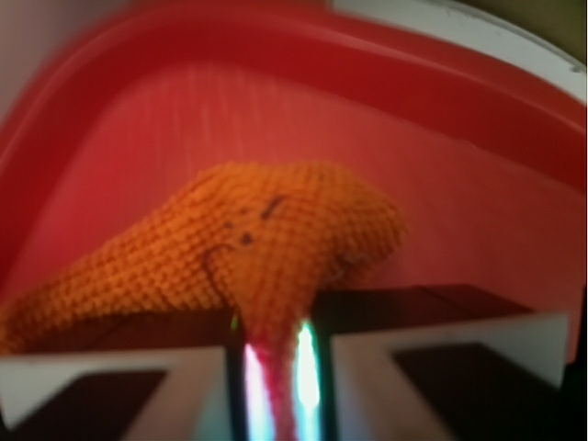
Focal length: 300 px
**Roughly how far is the spot at pixel <518, 56> from the spot at pixel <541, 54> in the actual scene?**
9 millimeters

**how far between the spot at pixel <525, 36> and the spot at pixel <502, 37>**
9 millimeters

**Find the distance between the spot at pixel <541, 54> and the camera.
Options: 129 millimeters | 182 millimeters | 92 millimeters | 257 millimeters**
92 millimeters

**Checking: how far is the spot at pixel <502, 37> from my camera right now?
Options: 135 millimeters | 94 millimeters | 193 millimeters**
94 millimeters

**Could you check if the spot at pixel <552, 64> is closer to the camera than 200 millimeters?
Options: Yes | No**
Yes

